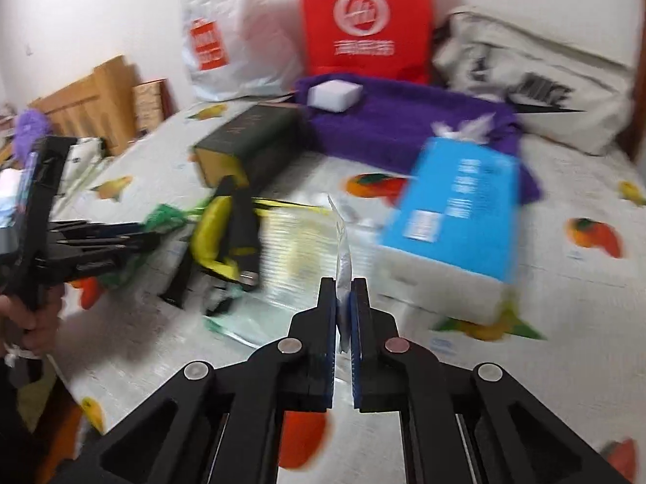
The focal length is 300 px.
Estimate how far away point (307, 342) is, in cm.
8.1
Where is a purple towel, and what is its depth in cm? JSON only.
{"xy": [386, 119], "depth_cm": 42.7}
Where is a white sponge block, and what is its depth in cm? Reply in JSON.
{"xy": [335, 95], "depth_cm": 42.2}
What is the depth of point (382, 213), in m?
0.287
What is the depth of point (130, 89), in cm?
77.5
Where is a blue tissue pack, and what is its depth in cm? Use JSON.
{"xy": [446, 257], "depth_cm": 17.1}
